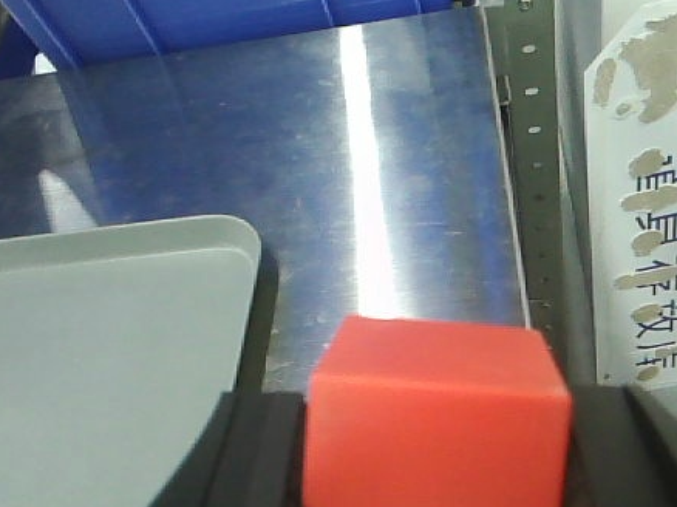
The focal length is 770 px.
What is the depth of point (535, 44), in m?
0.760
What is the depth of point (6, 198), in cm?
47.5
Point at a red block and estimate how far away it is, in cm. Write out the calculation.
Position in the image: (438, 421)
Edges: (304, 461), (562, 484)
Apparent size = √((562 − 304)² + (484 − 461)²) = 259 px
Real size ≈ 3.3 cm
Distance = focal length × real size ÷ apparent size = 770 × 3.3 ÷ 259 = 9.8 cm
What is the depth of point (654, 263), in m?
0.990
